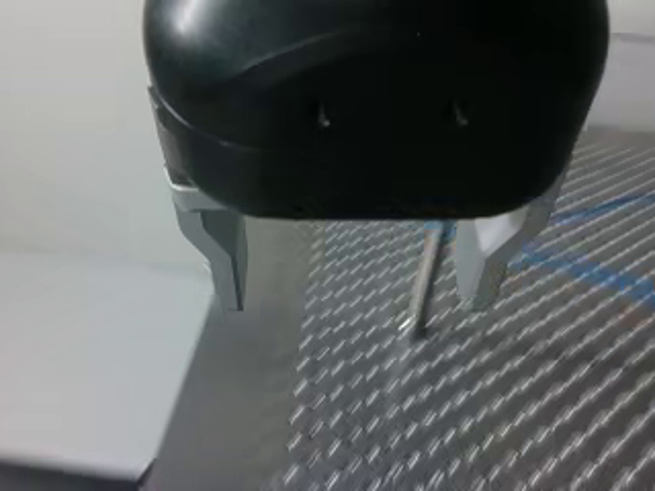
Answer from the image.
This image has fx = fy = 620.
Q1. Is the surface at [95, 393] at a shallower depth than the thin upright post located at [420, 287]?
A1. No

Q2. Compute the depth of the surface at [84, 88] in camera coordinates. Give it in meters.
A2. 1.285 m

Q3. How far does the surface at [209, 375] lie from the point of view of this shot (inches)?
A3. 13.4 in

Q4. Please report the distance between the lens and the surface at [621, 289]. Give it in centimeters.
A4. 47.3 cm

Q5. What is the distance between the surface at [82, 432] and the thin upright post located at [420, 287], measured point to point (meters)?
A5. 0.935 m

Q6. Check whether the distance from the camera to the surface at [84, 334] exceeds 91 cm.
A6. Yes

